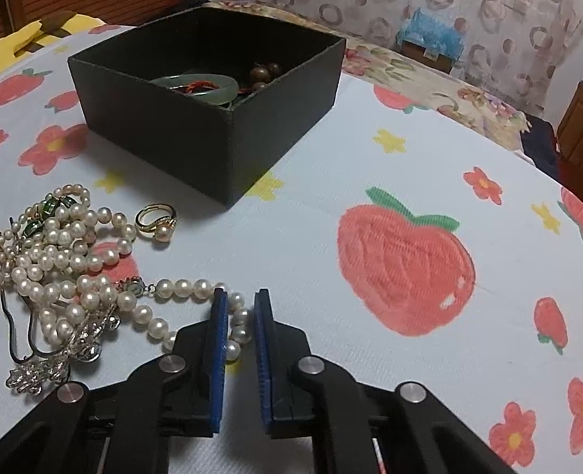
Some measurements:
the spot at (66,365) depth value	92 mm
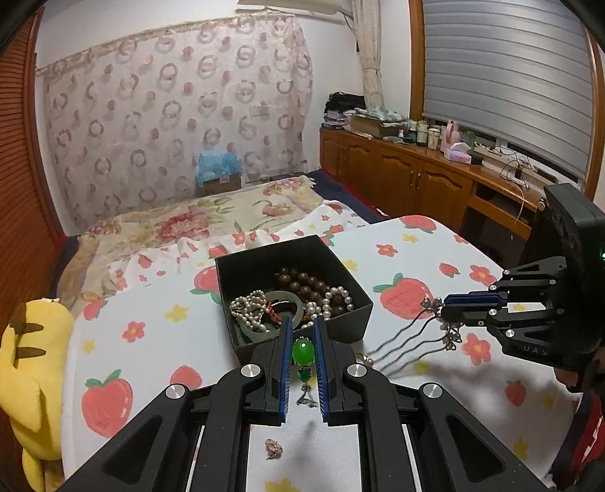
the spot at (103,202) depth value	1514 mm
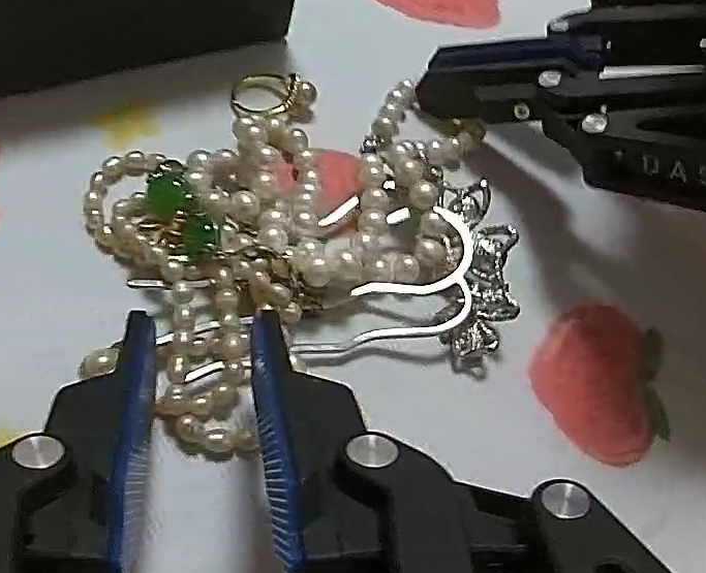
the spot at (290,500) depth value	80 mm
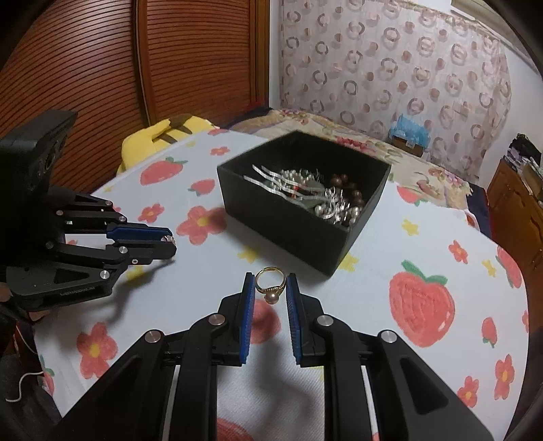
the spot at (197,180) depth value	268 mm
